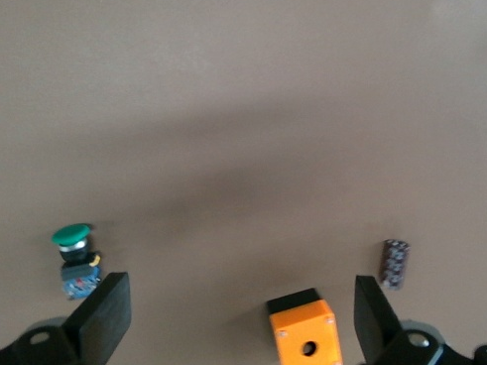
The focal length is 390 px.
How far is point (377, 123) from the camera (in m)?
0.506
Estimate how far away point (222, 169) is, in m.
0.472
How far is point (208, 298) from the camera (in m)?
0.495
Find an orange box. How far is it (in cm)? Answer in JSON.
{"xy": [305, 340], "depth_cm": 46.2}
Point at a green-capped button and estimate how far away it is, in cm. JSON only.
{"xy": [74, 253], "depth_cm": 42.2}
